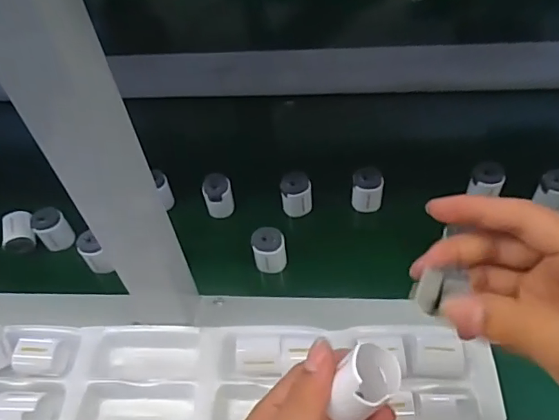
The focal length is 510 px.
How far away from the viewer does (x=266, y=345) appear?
416 mm

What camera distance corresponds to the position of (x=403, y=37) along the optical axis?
3.348 ft

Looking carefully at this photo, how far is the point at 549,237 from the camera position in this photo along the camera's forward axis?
25.1cm

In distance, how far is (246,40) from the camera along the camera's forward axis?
3.324 feet

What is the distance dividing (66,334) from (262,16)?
75.0 centimetres

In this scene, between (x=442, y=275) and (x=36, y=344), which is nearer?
(x=442, y=275)

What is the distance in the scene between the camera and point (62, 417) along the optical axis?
1.312ft

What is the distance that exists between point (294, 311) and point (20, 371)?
24.4cm

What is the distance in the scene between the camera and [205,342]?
1.412ft

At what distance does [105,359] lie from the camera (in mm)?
432

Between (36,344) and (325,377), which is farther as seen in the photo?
(36,344)

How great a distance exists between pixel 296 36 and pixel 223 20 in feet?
0.480

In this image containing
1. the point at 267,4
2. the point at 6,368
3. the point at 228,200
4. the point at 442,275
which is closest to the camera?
the point at 442,275

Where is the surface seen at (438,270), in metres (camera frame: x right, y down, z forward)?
(0.080, 0.030, 0.255)

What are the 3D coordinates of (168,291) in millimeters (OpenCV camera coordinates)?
(-84, 62, 384)

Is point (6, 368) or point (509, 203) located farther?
point (6, 368)

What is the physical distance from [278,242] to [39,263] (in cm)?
25.6

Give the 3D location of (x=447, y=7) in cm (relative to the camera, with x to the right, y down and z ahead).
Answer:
(33.3, -40.2, 100.9)

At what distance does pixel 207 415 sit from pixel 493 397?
0.218 m

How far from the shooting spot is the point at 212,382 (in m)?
0.404

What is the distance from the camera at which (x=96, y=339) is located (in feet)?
1.416

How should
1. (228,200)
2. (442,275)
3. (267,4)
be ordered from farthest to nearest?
(267,4) > (228,200) > (442,275)

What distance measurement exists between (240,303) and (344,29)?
71.5 cm
